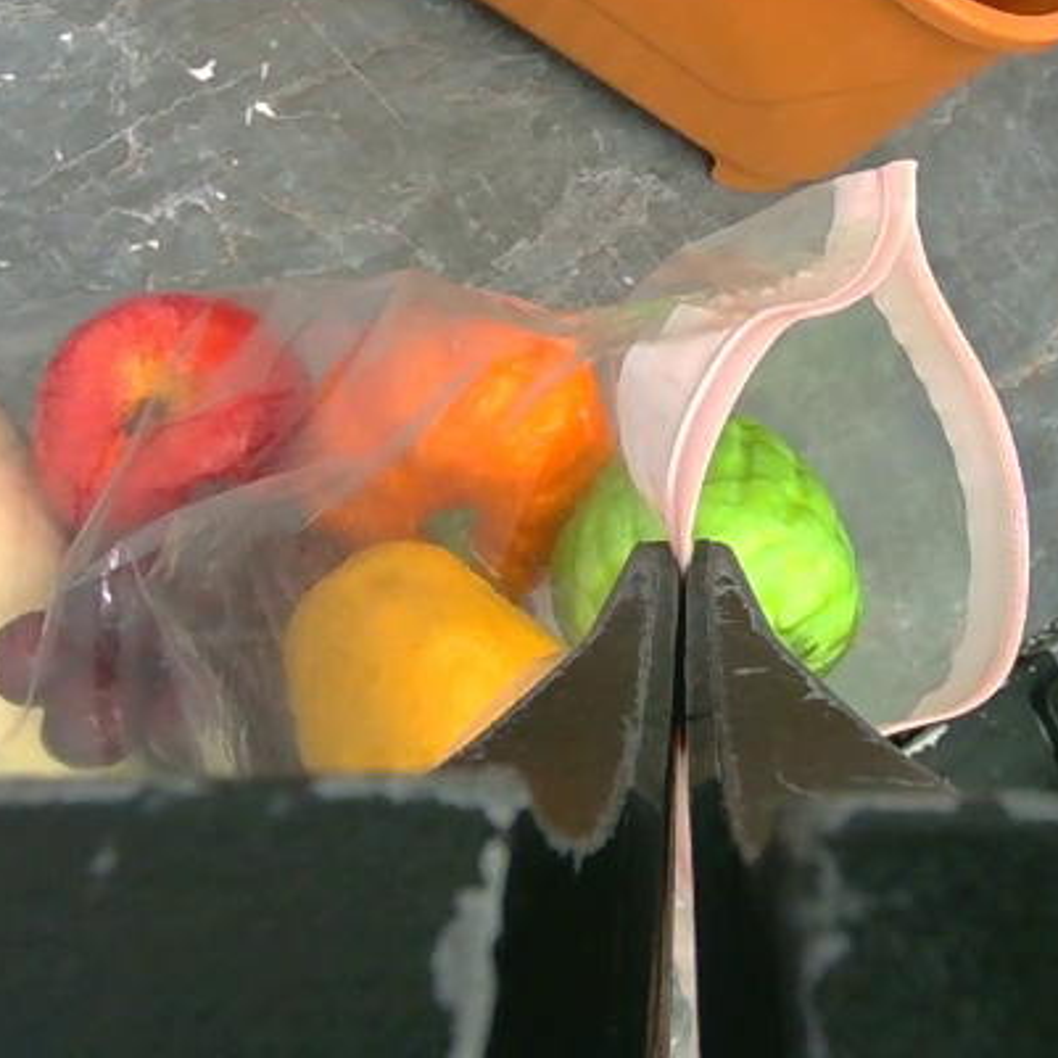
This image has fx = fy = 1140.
Operator: If we want the orange toy pumpkin and the red apple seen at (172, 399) less likely to touch, which way should the orange toy pumpkin be nudged sideways in the picture, left or right?
Options: left | right
Robot: right
Operator: If I poke the red apple on its left side, will it slide toward the centre of the photo?
Options: yes | no
Robot: yes
